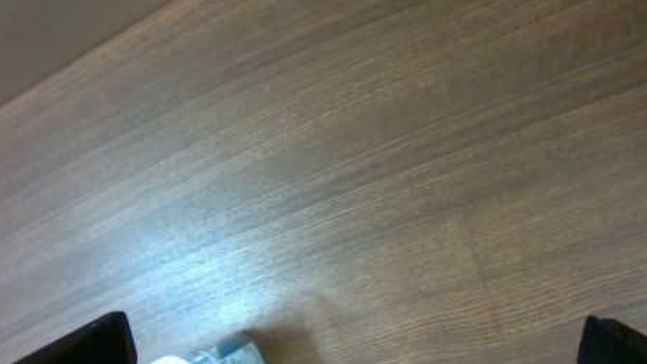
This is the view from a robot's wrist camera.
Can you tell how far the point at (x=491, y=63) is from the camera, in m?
0.346 meters.
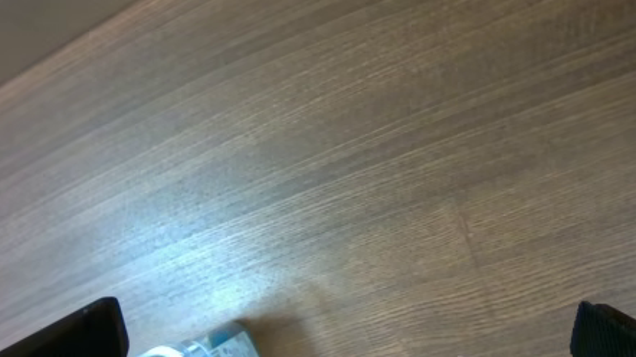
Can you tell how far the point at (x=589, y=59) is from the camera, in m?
0.317 meters.
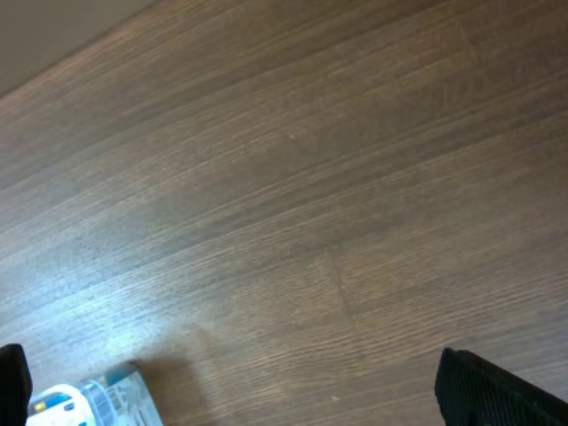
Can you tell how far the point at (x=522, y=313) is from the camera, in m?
0.337 meters.
